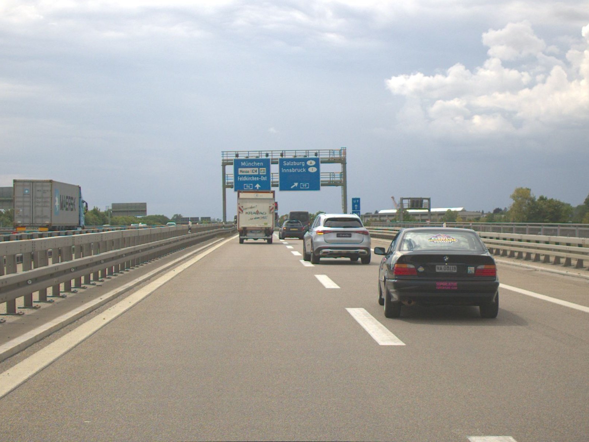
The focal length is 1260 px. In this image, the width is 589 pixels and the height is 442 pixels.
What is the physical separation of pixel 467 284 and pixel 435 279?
1.46ft

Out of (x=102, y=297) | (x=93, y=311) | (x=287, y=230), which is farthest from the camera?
(x=287, y=230)

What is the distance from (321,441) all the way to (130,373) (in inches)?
157

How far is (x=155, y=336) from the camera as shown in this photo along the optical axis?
1568 centimetres

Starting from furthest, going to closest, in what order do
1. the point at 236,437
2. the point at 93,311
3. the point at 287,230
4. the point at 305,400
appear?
the point at 287,230 → the point at 93,311 → the point at 305,400 → the point at 236,437

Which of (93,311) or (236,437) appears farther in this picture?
(93,311)

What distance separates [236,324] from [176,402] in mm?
7209

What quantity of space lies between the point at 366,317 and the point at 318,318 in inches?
29.8

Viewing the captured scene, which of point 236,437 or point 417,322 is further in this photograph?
point 417,322

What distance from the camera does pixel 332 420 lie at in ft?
30.7

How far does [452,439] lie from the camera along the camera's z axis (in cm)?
864

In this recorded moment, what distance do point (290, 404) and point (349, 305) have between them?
1120 cm

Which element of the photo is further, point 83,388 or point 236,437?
point 83,388

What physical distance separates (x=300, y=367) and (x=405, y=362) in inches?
47.3

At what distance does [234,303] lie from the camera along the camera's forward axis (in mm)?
21752

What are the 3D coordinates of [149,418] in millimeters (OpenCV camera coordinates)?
(-1085, 1467, 9435)

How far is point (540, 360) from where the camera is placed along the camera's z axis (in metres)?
13.3

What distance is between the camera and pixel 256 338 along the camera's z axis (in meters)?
15.6

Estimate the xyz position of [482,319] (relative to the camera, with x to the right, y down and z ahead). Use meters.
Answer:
(2.75, 1.43, 18.54)

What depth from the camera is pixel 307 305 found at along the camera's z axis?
21.1 m

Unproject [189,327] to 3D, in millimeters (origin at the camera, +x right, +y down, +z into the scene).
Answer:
(-1410, 1425, 16994)

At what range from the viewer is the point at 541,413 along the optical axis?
9800 mm

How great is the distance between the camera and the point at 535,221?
46.6 metres
